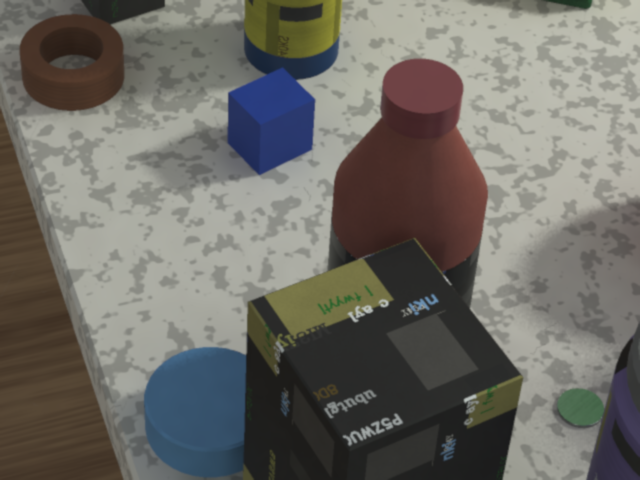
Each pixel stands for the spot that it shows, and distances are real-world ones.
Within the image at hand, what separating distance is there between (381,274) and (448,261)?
41 millimetres

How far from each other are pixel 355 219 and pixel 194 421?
12.3 cm

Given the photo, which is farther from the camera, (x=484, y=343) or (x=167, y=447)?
(x=167, y=447)

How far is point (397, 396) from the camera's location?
2.101 feet

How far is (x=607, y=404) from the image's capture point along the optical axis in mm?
663

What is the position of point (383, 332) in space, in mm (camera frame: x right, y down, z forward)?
(23, 33, 660)

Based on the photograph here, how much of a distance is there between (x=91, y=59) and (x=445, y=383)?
1.210 ft

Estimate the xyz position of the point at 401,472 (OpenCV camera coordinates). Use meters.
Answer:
(0.029, 0.083, 0.653)

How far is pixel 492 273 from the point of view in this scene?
0.856 metres

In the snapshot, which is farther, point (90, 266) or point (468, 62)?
point (468, 62)

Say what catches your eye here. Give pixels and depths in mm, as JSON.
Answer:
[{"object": "cylinder", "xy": [198, 411], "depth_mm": 768}, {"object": "coin", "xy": [580, 408], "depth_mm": 802}]

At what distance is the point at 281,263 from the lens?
855 mm

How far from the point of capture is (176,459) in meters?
0.766

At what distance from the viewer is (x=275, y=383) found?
671 mm

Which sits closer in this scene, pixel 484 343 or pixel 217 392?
pixel 484 343

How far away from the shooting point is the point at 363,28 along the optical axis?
3.184 feet

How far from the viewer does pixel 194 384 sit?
30.62 inches

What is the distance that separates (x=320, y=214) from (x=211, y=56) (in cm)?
12.4
